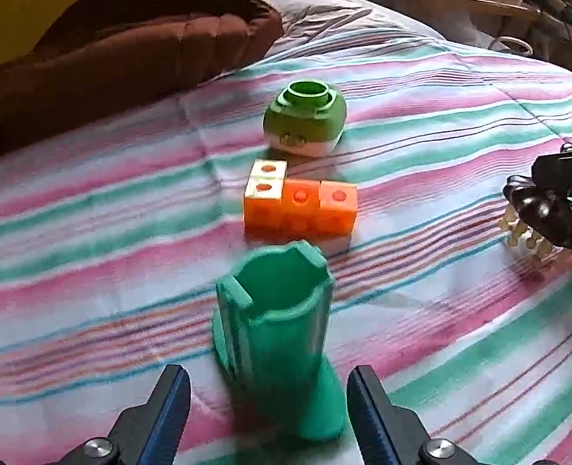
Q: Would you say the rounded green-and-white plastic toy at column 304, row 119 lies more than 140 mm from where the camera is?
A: Yes.
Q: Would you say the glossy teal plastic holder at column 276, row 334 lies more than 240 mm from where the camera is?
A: No.
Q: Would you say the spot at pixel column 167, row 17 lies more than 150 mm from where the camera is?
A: Yes.
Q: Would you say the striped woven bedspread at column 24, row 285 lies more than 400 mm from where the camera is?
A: No.
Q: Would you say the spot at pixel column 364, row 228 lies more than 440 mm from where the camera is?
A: No.
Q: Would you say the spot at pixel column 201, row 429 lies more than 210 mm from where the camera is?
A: No.
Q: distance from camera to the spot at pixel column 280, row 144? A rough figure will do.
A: 252 mm.
